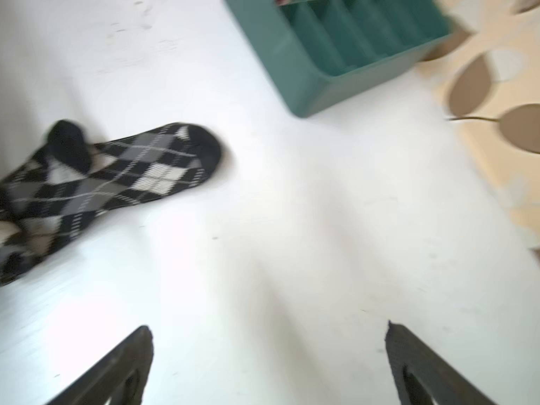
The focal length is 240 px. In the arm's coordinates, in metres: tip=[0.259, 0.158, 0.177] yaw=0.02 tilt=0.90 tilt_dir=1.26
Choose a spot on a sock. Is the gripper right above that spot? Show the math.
Sock: pixel (129, 171)
Spot straight below the gripper: (205, 317)
Gap right in the image ≈ -0.090 m
Gap up in the image ≈ 0.130 m
Image right, in the arm's axes = (cos(yaw), sin(yaw)) = (cos(0.02), sin(0.02)) = (1.000, 0.020)
Image up, in the arm's axes = (-sin(yaw), cos(yaw)) = (-0.020, 1.000)
Move = gap right × image right + gap up × image up = -0.090 × (1.000, 0.020) + 0.130 × (-0.020, 1.000) = (-0.093, 0.128) m
New position = tip + move = (0.259, 0.158) + (-0.093, 0.128) = (0.166, 0.286) m
Distance to move = √((-0.093)² + 0.128²) = 0.158 m
Lined up (within 0.02 m)? 0.158 ≥ 0.02, so no
